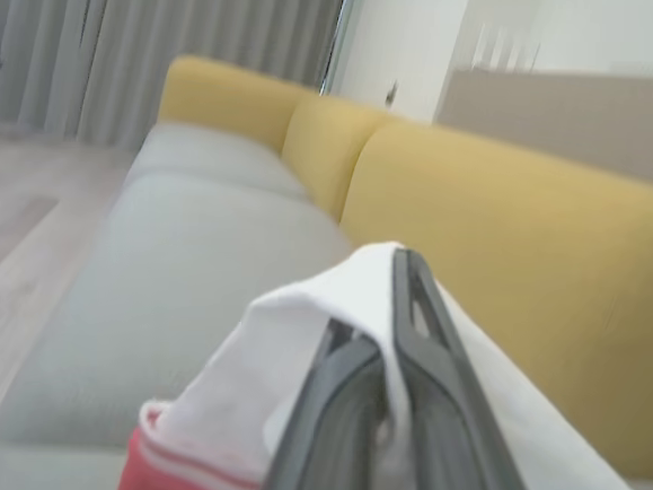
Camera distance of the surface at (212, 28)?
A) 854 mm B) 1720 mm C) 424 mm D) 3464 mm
D)
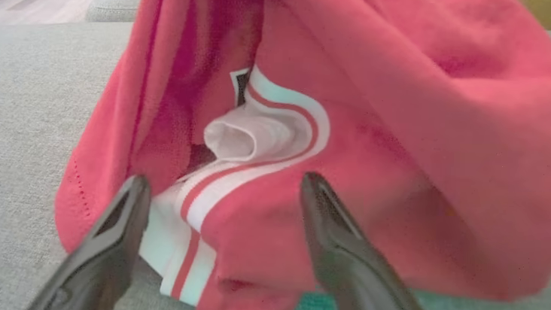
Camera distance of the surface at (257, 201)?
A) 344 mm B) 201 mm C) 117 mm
C)
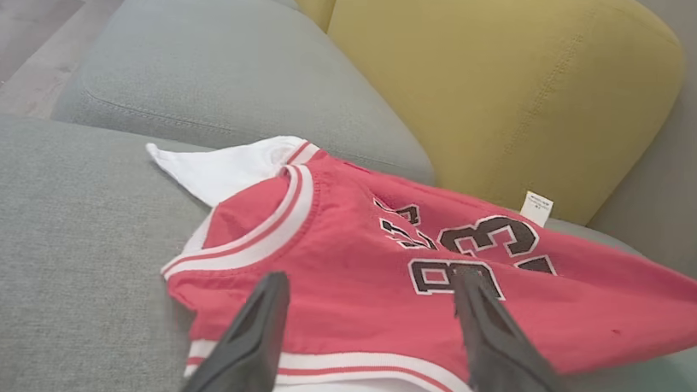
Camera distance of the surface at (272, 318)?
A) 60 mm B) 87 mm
B)
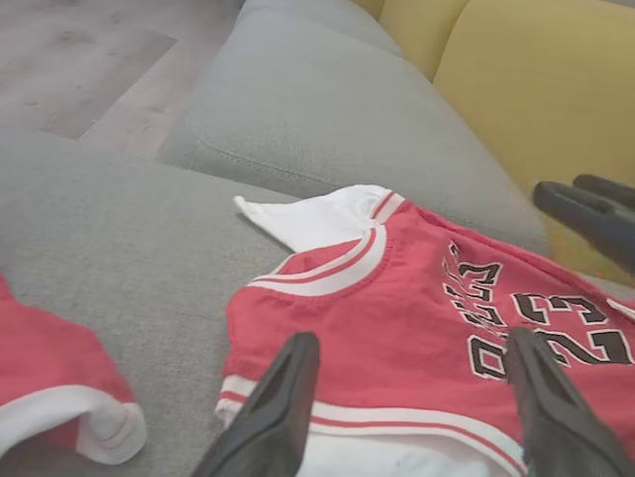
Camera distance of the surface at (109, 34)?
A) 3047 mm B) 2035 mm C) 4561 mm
B)
